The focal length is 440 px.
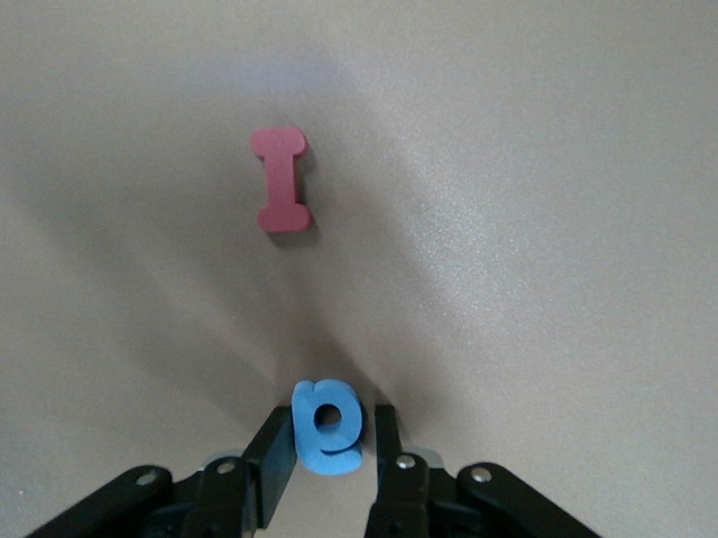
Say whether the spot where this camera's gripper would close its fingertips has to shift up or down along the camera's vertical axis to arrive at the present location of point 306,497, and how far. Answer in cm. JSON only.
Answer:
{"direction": "down", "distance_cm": 2.4}

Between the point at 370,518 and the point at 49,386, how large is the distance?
12.8cm

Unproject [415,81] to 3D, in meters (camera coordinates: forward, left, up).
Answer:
(0.138, -0.017, 0.060)

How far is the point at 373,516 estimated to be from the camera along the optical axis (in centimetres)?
8.9

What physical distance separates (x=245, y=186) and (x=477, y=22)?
0.09 m

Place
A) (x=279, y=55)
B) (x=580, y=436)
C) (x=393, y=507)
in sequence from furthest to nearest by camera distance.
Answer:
1. (x=580, y=436)
2. (x=279, y=55)
3. (x=393, y=507)

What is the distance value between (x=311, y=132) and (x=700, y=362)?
0.16 meters

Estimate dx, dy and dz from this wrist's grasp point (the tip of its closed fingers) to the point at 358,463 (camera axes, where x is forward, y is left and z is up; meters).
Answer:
(-0.016, -0.010, -0.006)

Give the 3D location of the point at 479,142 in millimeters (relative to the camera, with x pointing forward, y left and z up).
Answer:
(142, -39, 42)

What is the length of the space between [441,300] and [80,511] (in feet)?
0.38

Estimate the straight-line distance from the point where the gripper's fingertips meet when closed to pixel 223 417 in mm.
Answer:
40

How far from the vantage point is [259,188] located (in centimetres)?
14.2

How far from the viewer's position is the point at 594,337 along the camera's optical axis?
15.4 centimetres

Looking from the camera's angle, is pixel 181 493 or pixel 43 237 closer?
pixel 181 493

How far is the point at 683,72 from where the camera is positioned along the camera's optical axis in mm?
139

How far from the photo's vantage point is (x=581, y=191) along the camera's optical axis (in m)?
0.14

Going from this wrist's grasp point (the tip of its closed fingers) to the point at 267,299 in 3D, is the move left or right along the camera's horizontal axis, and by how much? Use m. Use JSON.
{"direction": "left", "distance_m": 0.021}

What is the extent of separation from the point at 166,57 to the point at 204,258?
6.4cm

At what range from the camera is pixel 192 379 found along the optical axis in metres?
0.15

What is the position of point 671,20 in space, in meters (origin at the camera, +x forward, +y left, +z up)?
(0.137, -0.098, 0.079)

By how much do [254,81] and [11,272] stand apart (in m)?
0.10

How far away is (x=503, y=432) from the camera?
0.16 m

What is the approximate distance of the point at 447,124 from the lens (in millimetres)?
140

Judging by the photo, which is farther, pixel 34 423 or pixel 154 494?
pixel 34 423

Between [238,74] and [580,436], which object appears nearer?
[238,74]

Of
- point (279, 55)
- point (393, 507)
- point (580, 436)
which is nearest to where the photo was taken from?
point (393, 507)

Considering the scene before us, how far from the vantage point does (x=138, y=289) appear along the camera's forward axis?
14.7cm
